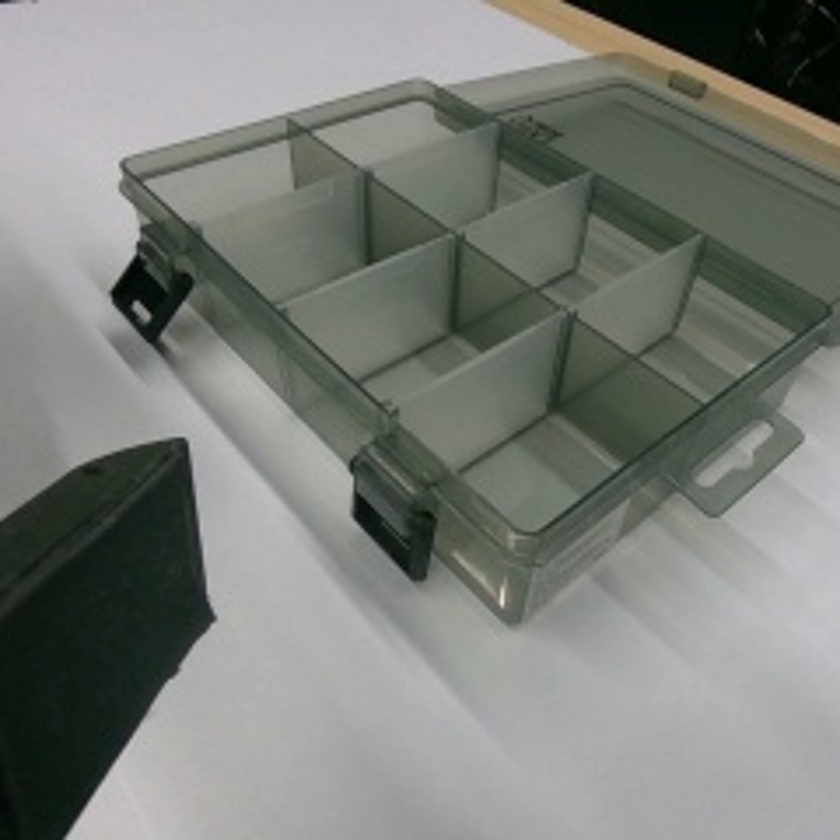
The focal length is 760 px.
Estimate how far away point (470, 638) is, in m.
0.19
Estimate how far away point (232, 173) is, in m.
0.28
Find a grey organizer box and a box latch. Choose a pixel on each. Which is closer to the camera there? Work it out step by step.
Grey organizer box: at (621, 229), depth ≈ 27.1 cm
Box latch: at (390, 498), depth ≈ 18.0 cm
Comparison: 18.0 < 27.1
Closer: box latch
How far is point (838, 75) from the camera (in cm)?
179.8
